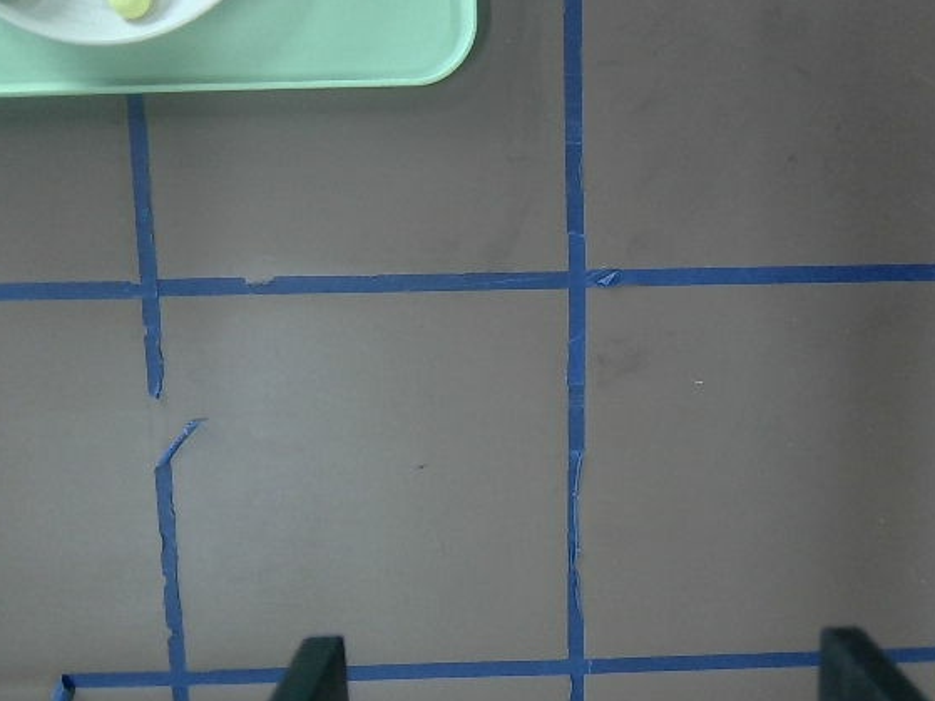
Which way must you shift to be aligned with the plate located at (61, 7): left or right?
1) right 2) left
2
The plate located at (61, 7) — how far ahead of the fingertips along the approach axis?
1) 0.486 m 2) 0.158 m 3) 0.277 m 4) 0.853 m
3
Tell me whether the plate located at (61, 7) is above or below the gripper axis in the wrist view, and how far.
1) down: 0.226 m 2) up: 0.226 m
2
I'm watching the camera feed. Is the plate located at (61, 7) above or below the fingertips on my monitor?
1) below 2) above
2
